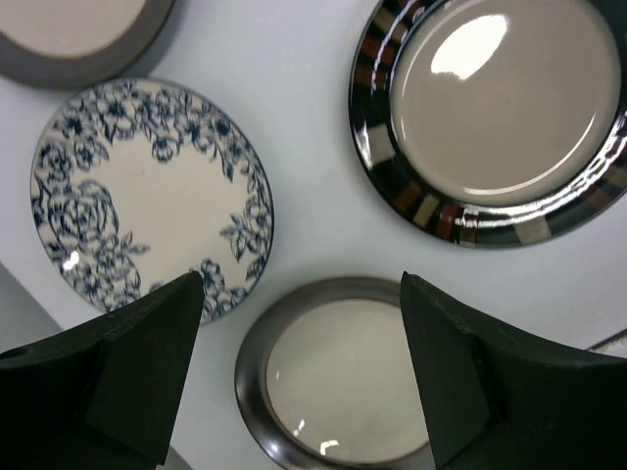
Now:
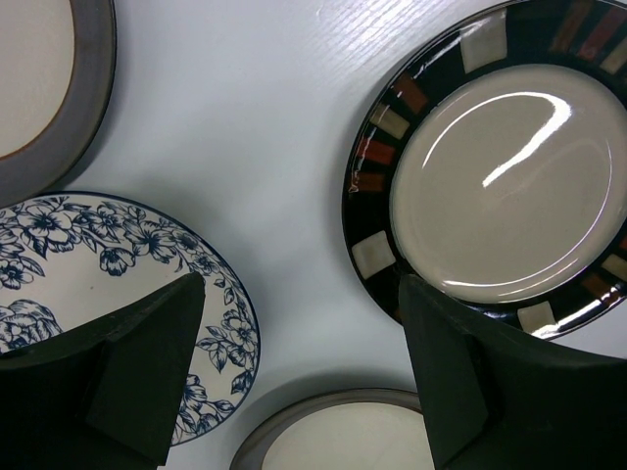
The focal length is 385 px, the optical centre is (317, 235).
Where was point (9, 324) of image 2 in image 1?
[76, 202]
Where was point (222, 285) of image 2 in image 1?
[247, 171]
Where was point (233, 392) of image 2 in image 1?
[247, 278]
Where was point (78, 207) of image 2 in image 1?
[142, 95]
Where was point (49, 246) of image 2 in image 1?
[116, 133]
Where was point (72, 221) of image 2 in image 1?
[136, 110]
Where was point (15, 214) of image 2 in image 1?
[96, 99]
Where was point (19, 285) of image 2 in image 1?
[89, 167]
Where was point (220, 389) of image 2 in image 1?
[237, 277]
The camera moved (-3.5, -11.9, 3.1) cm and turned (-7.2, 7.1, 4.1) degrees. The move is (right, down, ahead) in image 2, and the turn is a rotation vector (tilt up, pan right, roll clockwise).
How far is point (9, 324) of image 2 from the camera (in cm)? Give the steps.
Same point in image 1: (76, 202)
Lens distortion: small
Without the rotation = (76, 202) rotated by (7.2, -7.1, -4.1) degrees = (-5, 168)
Parallax in y = 168 - 324 = -156 px
Pixels from centre = 168 - 235 = -67 px
Depth = (focal length × move down - pixels from centre × move ahead) / parallax = (385 × (-11.9) - (-67) × 3.1) / (-156) = (-4581.5 - (-207.7)) / (-156) = -4373.8 / (-156) = 28.0 cm
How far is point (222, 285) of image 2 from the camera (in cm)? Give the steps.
Same point in image 1: (247, 171)
Lens distortion: small
Without the rotation = (247, 171) rotated by (7.2, -7.1, -4.1) degrees = (187, 124)
Parallax in y = 124 - 285 = -161 px
Pixels from centre = 124 - 235 = -111 px
Depth = (focal length × move down - pixels from centre × move ahead) / parallax = (385 × (-11.9) - (-111) × 3.1) / (-161) = (-4581.5 - (-344.1)) / (-161) = -4237.4 / (-161) = 26.3 cm
